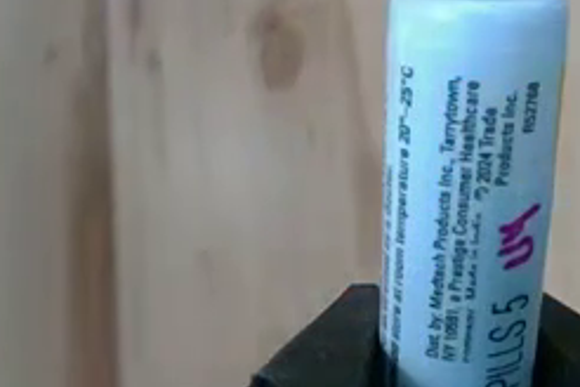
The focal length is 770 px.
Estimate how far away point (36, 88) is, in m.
0.283
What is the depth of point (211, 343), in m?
0.272
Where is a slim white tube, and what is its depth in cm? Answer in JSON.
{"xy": [463, 326], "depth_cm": 8.1}
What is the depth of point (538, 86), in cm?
7.5
